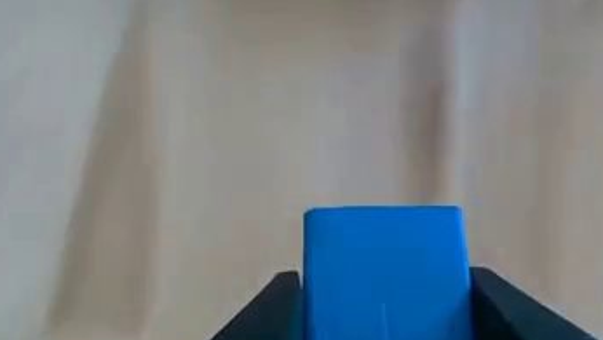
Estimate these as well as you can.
I want the one farther from the camera, the spot at pixel (107, 170) or the blue block at (387, 318). The spot at pixel (107, 170)
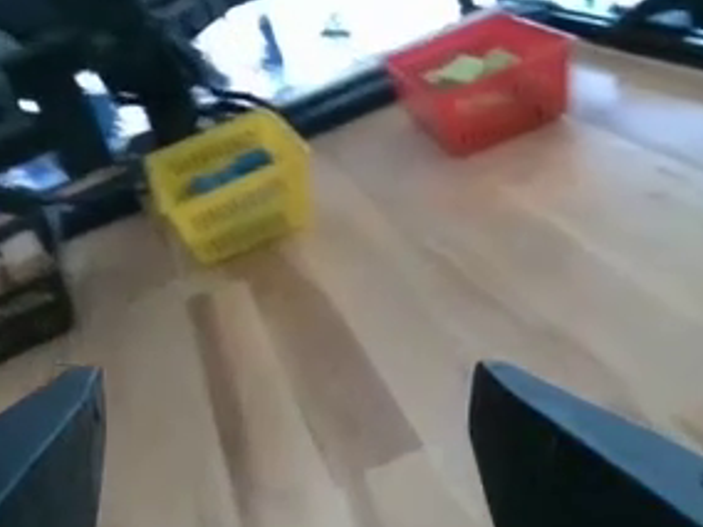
I want the one farther from the camera, the spot at pixel (518, 181) or the spot at pixel (644, 40). The spot at pixel (644, 40)
